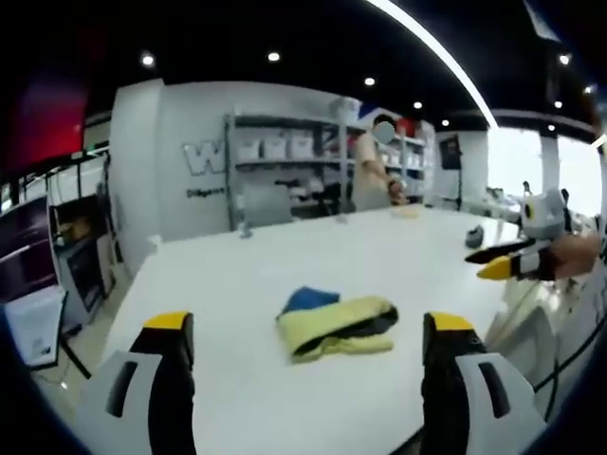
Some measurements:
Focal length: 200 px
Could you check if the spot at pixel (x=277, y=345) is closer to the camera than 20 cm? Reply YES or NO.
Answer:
NO
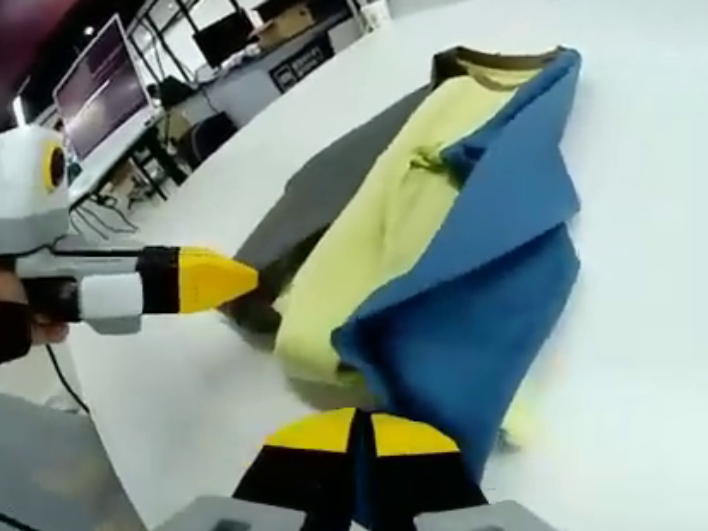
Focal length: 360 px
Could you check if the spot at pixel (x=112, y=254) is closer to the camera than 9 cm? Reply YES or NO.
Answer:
NO
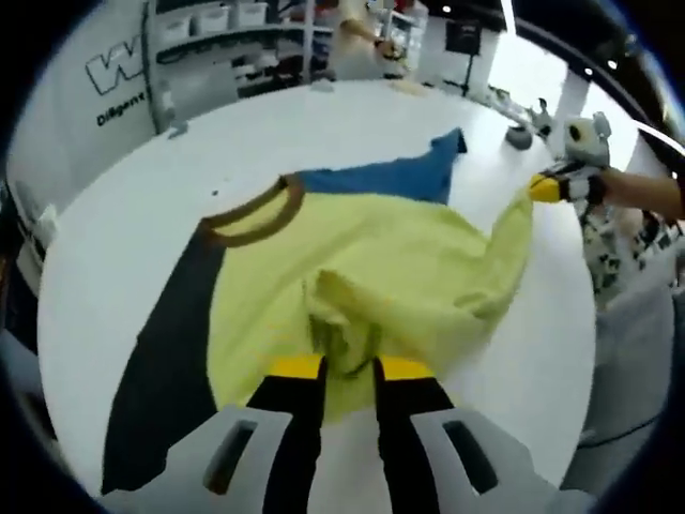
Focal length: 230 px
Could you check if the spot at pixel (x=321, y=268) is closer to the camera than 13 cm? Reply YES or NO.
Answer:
NO
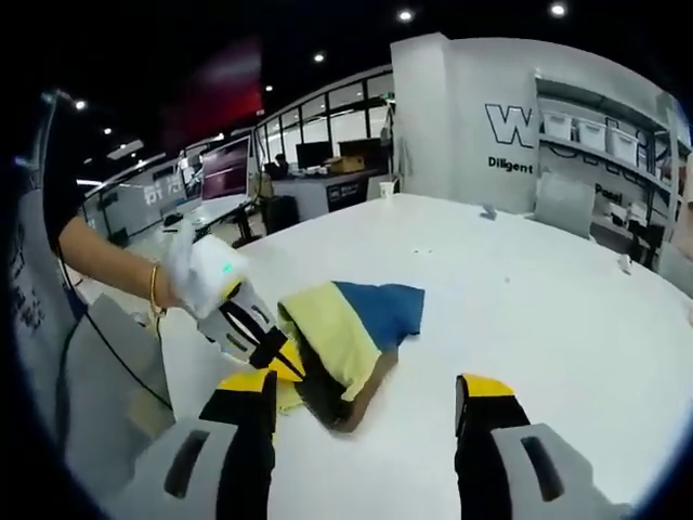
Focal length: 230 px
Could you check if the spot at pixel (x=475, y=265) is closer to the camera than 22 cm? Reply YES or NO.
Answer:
NO
